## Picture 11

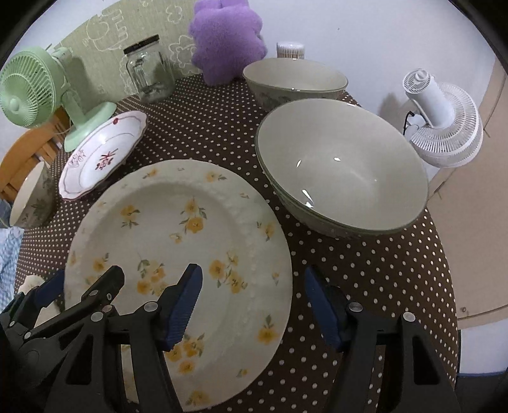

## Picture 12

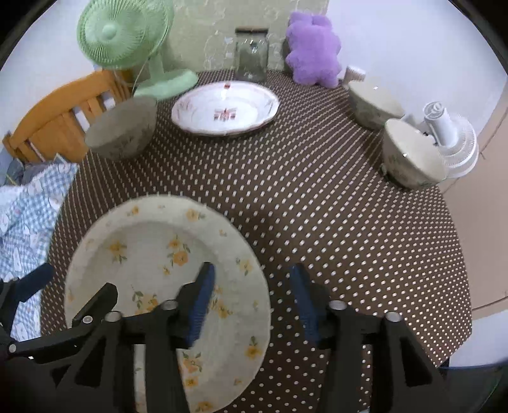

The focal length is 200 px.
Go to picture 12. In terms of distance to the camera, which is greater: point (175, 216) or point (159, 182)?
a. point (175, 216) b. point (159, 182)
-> b
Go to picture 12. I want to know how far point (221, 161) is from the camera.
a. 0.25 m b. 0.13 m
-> a
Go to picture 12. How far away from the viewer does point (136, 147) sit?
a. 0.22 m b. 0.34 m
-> a
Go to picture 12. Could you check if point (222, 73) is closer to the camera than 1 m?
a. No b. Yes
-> b
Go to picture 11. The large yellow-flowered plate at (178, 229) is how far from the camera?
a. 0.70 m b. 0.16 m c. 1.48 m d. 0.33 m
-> b
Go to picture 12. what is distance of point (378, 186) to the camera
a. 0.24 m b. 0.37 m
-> a
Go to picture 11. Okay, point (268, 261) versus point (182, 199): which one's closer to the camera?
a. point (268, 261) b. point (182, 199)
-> a
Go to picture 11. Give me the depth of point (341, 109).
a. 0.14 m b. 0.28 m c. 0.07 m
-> a
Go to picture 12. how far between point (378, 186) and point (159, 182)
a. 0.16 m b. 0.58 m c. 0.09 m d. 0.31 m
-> d
